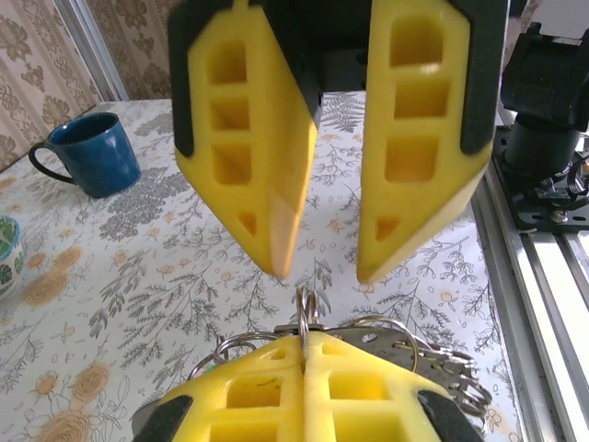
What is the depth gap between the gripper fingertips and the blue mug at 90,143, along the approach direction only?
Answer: 358 millimetres.
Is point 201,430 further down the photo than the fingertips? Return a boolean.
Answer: True.
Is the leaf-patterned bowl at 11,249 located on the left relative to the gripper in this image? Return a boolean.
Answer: True
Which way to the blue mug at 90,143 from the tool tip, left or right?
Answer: Left.
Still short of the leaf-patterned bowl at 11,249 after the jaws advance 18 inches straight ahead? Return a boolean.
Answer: False
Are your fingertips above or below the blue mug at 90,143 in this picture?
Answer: Below.
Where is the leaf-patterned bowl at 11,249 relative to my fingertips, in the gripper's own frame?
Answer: 278 millimetres to the left, 101 millimetres down, 225 millimetres forward.
